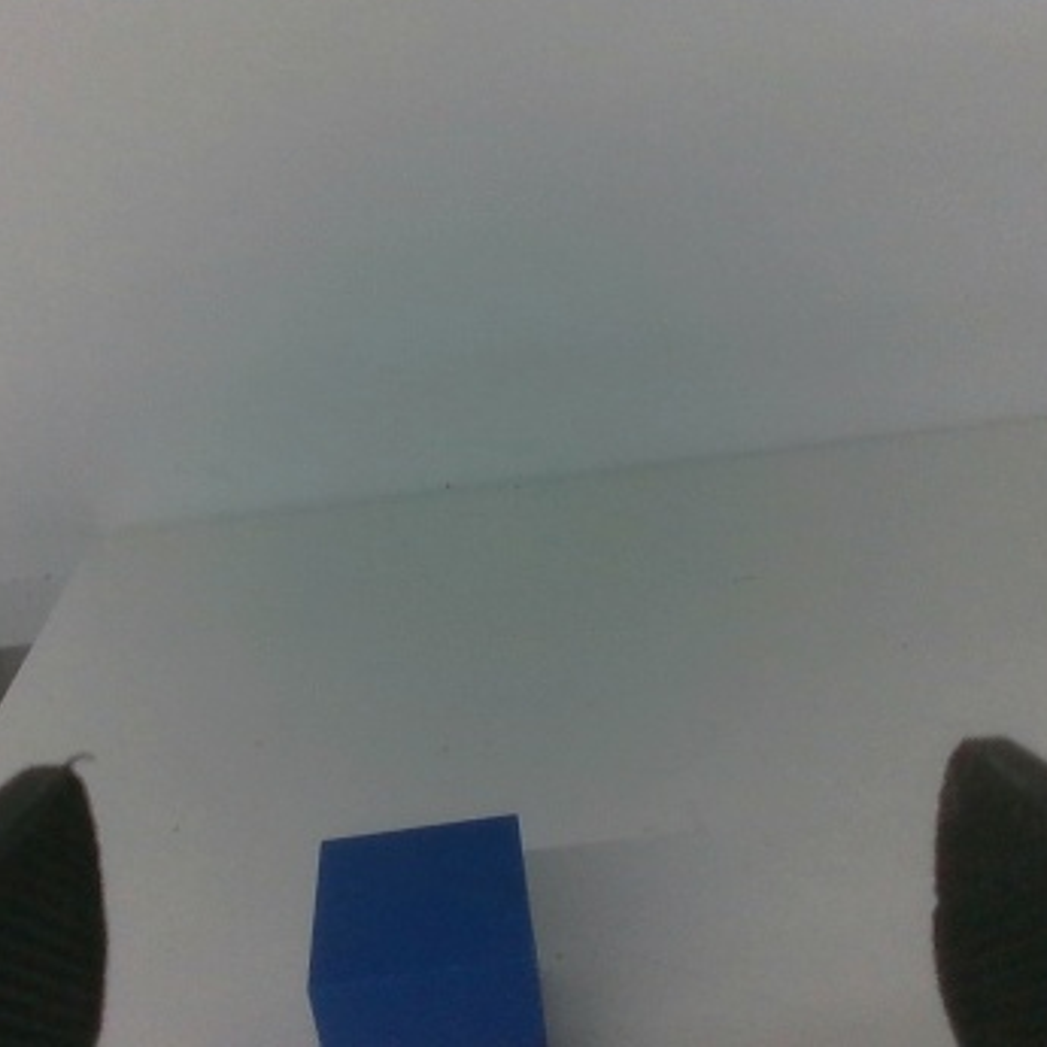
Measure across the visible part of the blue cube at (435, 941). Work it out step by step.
True span ≈ 5.1 cm
Endpoints: (310, 957), (533, 929)
Span in pixels = sqrt((533 - 310)^2 + (957 - 929)^2) = 225 px
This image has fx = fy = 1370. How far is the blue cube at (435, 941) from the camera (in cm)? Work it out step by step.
Depth = focal length * true span / span in pixels = 1370 * 5.1 / 225 = 31.1 cm
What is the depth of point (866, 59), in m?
0.56
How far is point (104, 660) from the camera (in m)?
0.56
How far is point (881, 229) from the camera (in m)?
0.59
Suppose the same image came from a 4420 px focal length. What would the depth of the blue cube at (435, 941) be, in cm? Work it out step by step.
Depth = focal length * true span / span in pixels = 4420 * 5.1 / 225 = 100.2 cm
